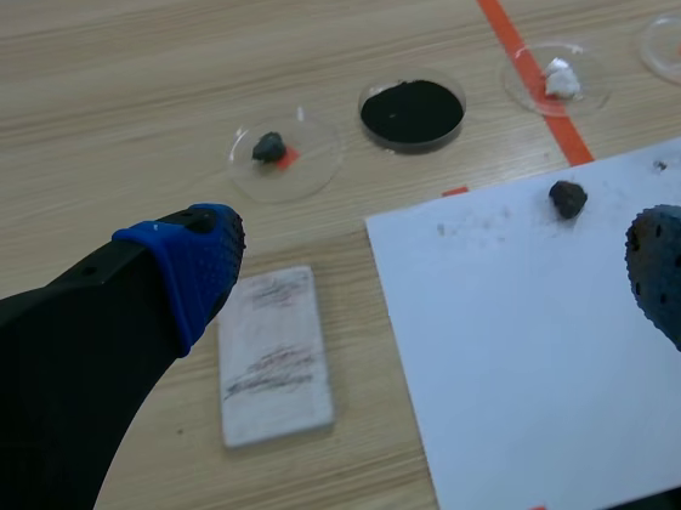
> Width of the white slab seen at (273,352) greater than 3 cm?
Yes
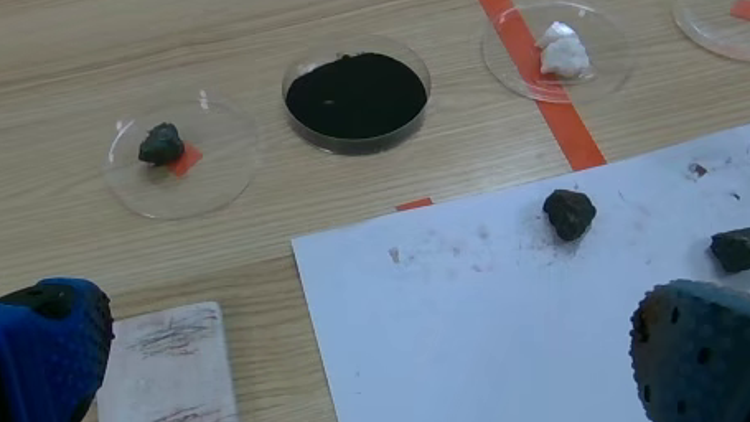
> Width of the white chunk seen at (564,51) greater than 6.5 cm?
No
